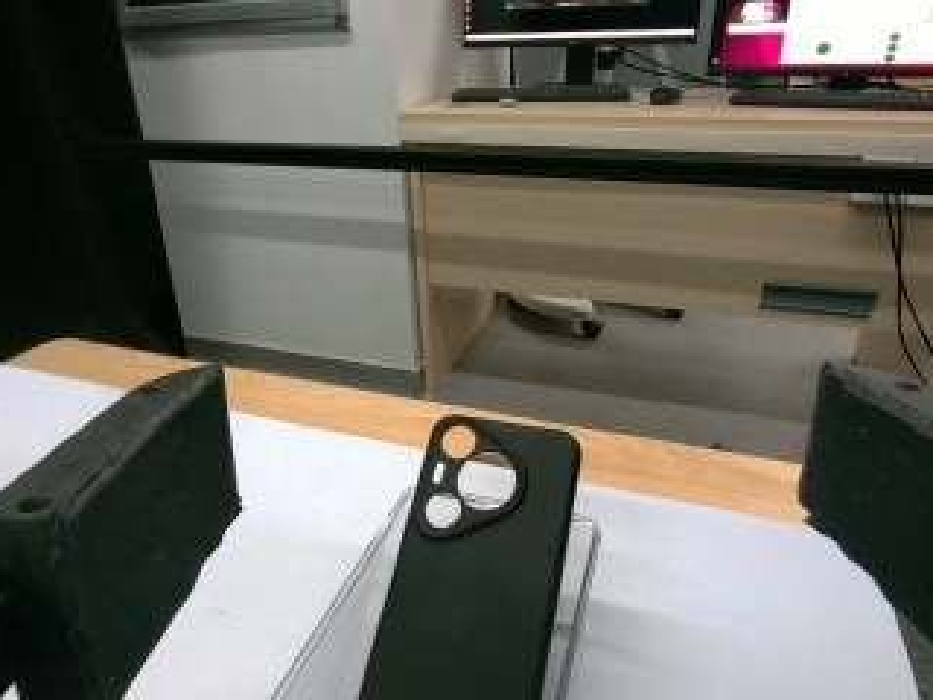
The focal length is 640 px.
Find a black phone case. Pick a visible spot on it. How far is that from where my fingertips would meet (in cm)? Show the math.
Where the fingertips would meet: at (511, 387), depth ≈ 11.2 cm
Black phone case: at (465, 628), depth ≈ 27.4 cm
Ahead = object depth − fingertip depth = 27.4 − 11.2 = 16.2 cm
Right of the fingertips ≈ -0.7 cm
Down from the fingertips ≈ 11.4 cm
Straight-line distance = √(ahead² + right² + down²) = √(16.2² + (-0.7)² + 11.4²) = 19.8 cm
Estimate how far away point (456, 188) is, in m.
1.49
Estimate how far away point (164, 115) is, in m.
1.63
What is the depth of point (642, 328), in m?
2.11
